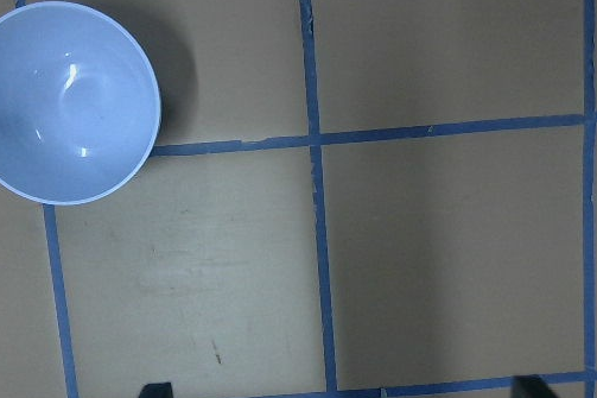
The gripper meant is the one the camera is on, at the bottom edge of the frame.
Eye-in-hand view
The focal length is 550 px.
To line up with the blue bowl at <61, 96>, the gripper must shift left.
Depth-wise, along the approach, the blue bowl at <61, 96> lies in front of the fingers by 13 inches.
